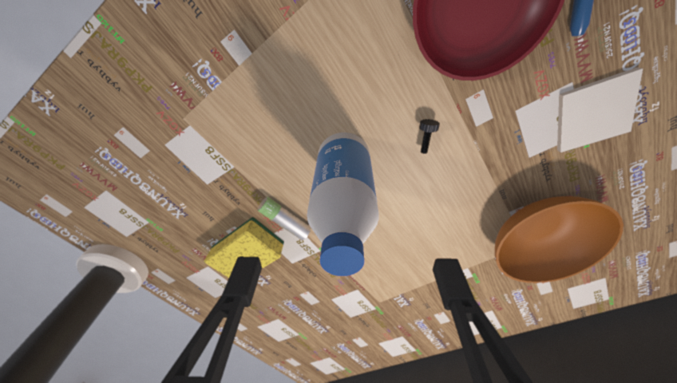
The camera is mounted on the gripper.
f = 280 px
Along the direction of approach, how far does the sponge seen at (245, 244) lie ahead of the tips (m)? That'd be 0.175m.
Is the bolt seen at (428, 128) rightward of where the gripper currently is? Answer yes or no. yes
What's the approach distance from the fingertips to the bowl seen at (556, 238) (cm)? Roughly 19.9cm.
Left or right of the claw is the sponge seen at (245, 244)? Hmm, left.
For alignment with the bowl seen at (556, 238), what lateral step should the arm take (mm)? About 281mm right.
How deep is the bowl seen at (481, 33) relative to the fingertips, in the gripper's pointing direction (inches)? 8.0in or so.
